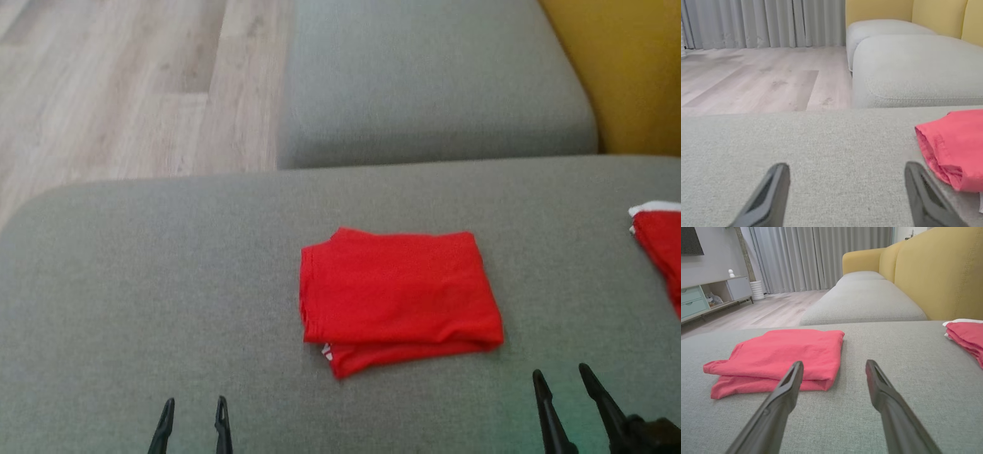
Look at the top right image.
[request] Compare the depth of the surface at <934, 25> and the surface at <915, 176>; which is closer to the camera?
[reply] the surface at <915, 176>
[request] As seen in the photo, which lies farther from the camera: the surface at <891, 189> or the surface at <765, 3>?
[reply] the surface at <765, 3>
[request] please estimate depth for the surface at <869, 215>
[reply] 229 mm
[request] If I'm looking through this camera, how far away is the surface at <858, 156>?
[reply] 314 mm
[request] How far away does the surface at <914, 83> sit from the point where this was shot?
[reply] 711 mm
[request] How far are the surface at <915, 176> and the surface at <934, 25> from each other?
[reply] 2169 mm
